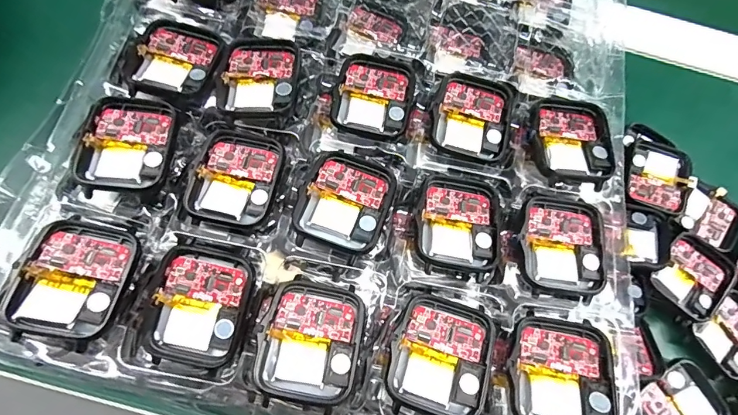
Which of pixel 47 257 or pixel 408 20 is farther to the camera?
pixel 408 20

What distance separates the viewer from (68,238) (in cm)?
16.4

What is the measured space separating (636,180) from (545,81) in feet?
0.273

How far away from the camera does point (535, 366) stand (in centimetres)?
16.5

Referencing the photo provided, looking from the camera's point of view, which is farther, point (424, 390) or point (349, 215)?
point (349, 215)

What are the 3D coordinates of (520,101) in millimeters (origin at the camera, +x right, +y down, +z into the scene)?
(78, -54, 212)

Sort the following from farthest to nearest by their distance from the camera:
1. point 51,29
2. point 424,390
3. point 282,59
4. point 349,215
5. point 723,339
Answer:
point 51,29
point 723,339
point 282,59
point 349,215
point 424,390

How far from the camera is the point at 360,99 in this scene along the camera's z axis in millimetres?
205

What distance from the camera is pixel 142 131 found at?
0.183 m

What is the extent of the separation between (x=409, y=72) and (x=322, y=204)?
0.275 ft

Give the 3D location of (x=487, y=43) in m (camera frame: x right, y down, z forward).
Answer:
(0.066, -0.091, 0.230)

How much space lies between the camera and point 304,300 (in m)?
0.167

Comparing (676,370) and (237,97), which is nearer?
(237,97)

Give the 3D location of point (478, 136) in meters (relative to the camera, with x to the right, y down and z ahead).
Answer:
(0.054, -0.035, 0.204)

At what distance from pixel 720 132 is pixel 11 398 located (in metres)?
1.086

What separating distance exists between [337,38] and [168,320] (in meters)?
0.158

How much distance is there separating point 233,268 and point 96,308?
0.051 m

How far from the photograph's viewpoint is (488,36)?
0.231 meters

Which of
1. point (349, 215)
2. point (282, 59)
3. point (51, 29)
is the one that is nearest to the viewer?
point (349, 215)

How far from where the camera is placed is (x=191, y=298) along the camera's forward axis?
0.164 m

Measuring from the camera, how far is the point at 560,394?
160 millimetres

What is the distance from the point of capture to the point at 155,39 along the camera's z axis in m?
0.201

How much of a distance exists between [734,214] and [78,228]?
1.135ft
